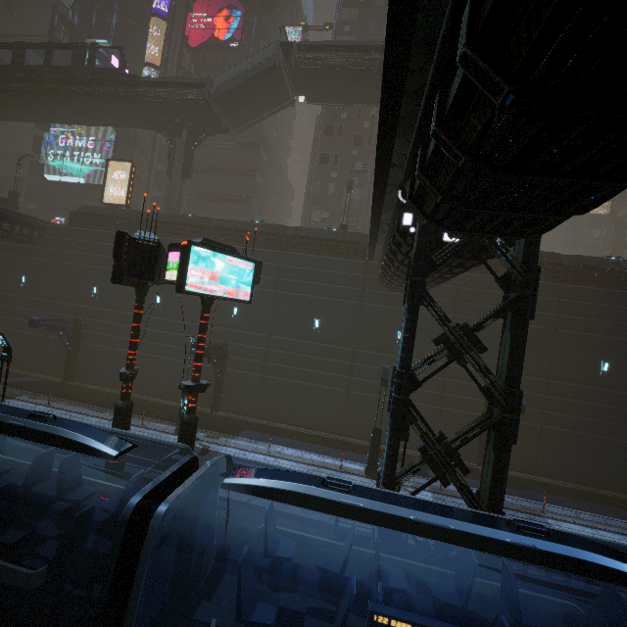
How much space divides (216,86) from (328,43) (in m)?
9.11

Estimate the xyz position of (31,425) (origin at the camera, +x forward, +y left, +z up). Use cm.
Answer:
(555, 499, -199)

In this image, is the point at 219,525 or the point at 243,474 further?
the point at 219,525

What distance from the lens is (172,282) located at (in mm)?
9172

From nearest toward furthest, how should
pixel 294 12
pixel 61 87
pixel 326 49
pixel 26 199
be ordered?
pixel 326 49 < pixel 61 87 < pixel 26 199 < pixel 294 12

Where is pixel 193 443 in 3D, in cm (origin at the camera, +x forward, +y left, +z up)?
(1015, 388, -420)

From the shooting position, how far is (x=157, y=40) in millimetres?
42000

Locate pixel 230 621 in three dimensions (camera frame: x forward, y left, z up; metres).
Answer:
(4.50, 1.19, -4.42)

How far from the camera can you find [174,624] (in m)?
5.30

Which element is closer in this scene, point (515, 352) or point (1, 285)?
point (515, 352)

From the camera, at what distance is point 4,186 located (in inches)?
1752

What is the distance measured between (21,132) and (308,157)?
54811 millimetres

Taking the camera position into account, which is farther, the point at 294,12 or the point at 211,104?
the point at 294,12

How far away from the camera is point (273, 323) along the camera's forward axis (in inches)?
877

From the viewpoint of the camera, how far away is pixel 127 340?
23.8 meters

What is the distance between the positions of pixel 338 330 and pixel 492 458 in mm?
14173

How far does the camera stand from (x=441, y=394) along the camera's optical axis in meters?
20.2

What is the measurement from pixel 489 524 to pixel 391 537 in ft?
14.0

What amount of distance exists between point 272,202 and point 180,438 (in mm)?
35890

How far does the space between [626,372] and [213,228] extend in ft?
93.4

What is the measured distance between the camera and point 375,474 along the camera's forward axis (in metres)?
16.0

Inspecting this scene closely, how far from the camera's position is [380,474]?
856 cm

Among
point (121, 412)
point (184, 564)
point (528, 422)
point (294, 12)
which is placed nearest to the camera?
point (184, 564)
